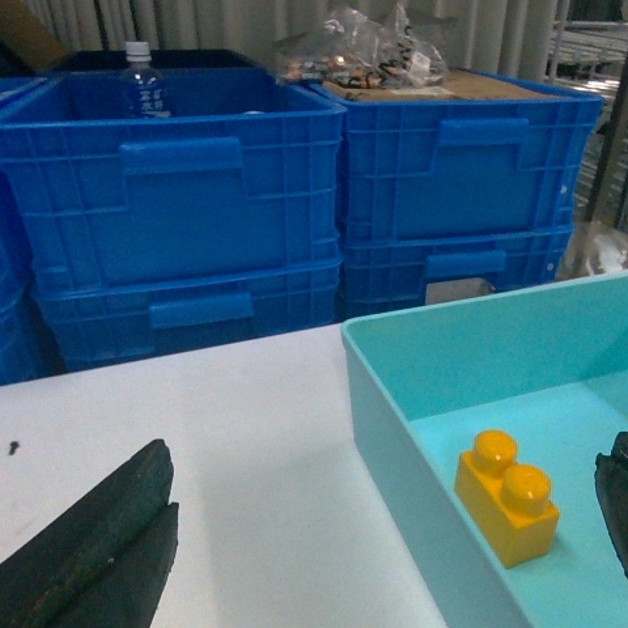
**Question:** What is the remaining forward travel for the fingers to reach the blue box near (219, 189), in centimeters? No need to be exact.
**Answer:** 41 cm.

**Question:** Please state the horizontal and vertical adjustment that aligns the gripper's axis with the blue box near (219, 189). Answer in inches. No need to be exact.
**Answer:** 5 in left, 3 in down.

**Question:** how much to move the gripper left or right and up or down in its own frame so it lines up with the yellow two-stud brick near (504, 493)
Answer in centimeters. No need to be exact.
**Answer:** 8 cm right, 16 cm down.

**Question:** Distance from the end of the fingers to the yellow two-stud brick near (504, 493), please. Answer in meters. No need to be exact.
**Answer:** 0.22 m.

